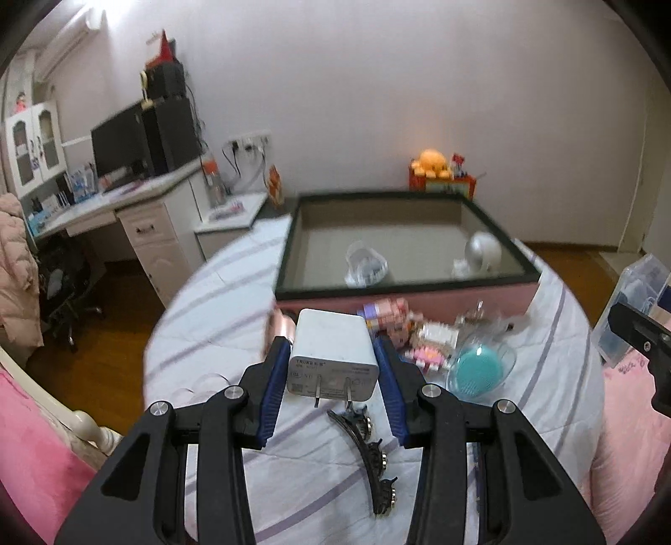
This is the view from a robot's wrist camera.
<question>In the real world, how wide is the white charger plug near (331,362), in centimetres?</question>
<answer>about 3.5 cm</answer>
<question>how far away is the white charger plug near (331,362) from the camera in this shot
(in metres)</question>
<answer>about 0.098 m</answer>
